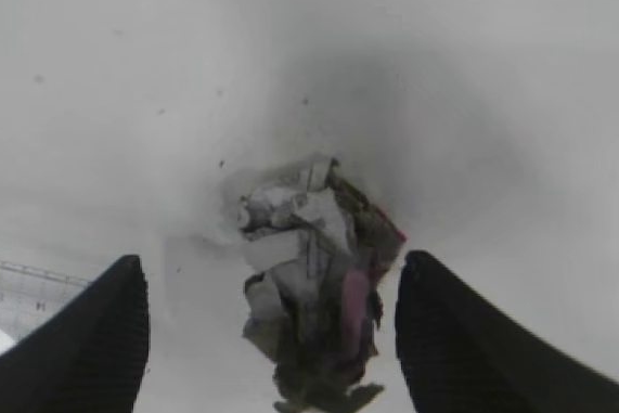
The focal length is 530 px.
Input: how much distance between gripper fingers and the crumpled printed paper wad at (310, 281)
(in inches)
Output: 0.7in
